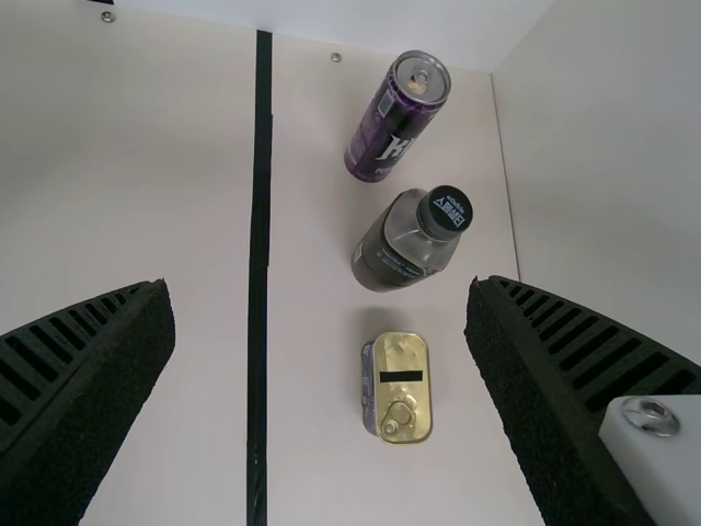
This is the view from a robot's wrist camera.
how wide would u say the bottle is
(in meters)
Roughly 0.069 meters.
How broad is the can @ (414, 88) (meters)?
Roughly 0.054 meters.
